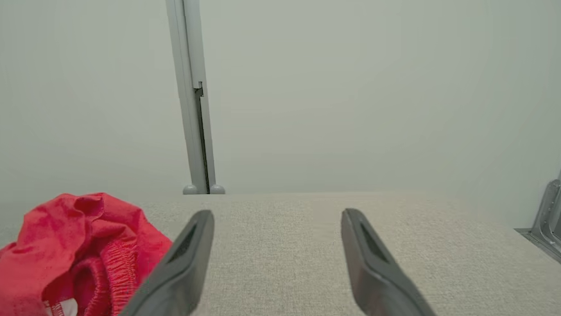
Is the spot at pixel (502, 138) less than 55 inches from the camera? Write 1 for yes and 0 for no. 1
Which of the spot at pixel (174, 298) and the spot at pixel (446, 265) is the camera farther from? The spot at pixel (446, 265) is further away.
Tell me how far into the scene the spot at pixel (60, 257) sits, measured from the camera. It's about 8.4 inches away.
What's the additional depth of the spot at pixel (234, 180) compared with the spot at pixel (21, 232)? 24.4 inches more distance.
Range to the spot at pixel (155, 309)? About 2.6 inches.
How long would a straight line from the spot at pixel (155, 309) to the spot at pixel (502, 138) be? They're about 38.9 inches apart.
